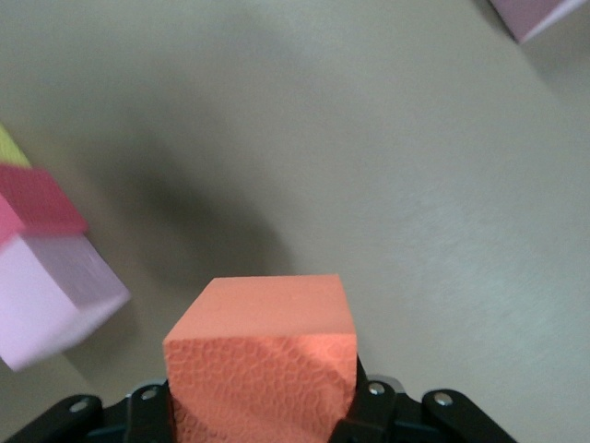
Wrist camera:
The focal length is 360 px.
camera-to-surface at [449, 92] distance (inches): 10
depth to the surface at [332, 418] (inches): 4
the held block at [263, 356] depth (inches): 4
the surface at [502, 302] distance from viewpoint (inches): 10
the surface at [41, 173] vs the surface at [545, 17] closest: surface at [545, 17]
